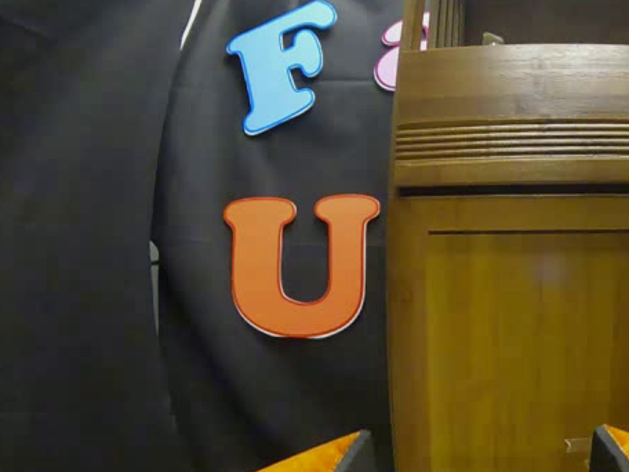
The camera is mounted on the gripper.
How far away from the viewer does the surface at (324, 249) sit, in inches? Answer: about 31.5 in
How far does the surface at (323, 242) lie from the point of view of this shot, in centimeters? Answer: about 80.1 cm
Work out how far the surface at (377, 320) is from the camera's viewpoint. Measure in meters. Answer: about 0.755 m
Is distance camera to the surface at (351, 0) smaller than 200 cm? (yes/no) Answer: yes
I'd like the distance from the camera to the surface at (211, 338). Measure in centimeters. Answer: about 83.2 cm
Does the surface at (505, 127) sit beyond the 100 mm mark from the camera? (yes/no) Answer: yes
